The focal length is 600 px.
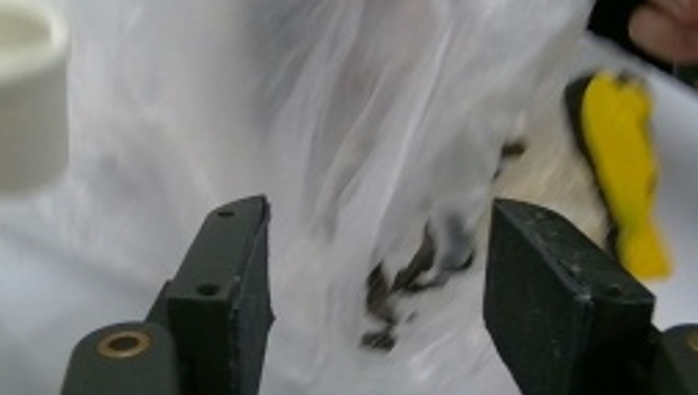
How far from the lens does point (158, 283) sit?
0.158m

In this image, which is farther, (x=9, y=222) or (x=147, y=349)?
(x=9, y=222)

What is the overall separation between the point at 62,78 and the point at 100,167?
91 mm

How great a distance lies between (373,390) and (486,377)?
3.7 centimetres

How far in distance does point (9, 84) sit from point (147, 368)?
0.047 meters

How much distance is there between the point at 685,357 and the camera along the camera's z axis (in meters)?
0.068

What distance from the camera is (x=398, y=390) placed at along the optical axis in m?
0.157

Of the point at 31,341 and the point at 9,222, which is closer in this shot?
the point at 31,341

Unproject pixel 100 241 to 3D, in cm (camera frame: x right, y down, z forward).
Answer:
(-6.9, 1.2, 16.3)

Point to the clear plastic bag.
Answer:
(384,114)

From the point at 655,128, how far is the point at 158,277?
10.65 inches

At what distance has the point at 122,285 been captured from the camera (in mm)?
156

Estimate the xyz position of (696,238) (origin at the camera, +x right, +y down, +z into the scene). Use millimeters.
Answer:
(146, 18, 257)

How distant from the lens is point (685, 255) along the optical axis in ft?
0.805

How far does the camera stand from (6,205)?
0.162m

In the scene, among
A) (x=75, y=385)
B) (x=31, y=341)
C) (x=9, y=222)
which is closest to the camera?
(x=75, y=385)

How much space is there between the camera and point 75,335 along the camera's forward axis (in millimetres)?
141

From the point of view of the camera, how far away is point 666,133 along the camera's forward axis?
0.318m
